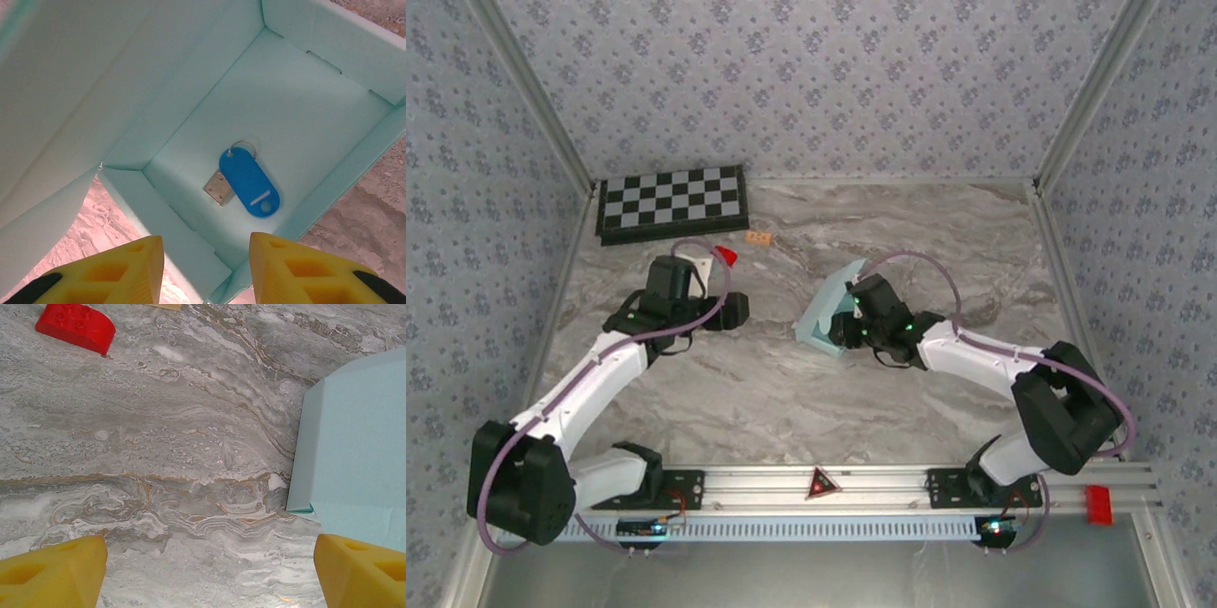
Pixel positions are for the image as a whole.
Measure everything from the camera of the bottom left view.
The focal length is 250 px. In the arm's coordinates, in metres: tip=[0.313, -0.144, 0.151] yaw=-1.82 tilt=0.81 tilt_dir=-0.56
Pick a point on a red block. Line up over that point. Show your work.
Red block: at (75, 327)
Where the gripper would land: (162, 542)
Error right in the picture ≈ -0.092 m
Error up in the picture ≈ 0.184 m
Picture right, in the arm's axes = (cos(yaw), sin(yaw)) = (cos(-1.82), sin(-1.82)) = (-0.247, -0.969)
Picture up, in the arm's axes = (-sin(yaw), cos(yaw)) = (0.969, -0.247)
Move = error right · picture right + error up · picture up = -0.092 · (-0.247, -0.969) + 0.184 · (0.969, -0.247) = (0.201, 0.044) m
Goal = tip + move = (0.313, -0.144) + (0.201, 0.044) = (0.514, -0.100) m
Distance to move = √(0.201² + 0.044²) = 0.206 m
Lined up already (within 0.02 m)? 0.206 ≥ 0.02, so no
